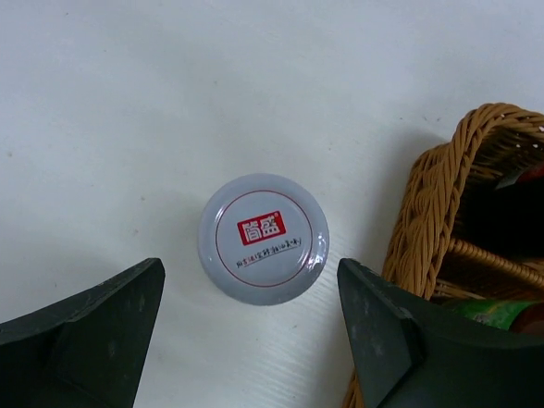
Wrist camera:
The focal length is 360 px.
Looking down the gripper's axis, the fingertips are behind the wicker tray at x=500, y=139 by 11.8 cm.
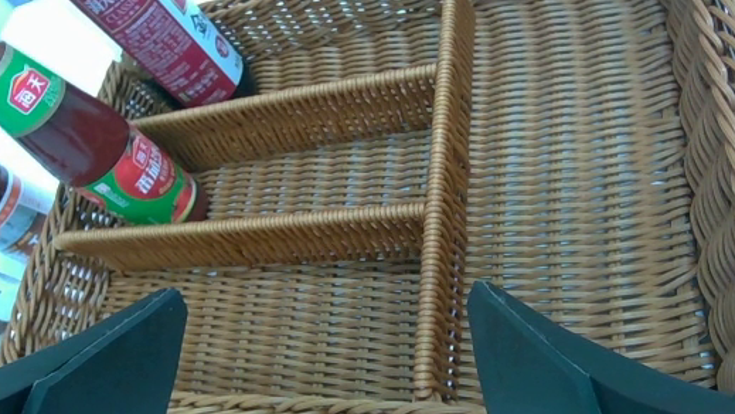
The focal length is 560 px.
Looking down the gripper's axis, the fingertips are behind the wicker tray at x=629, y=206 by 9.9 cm.
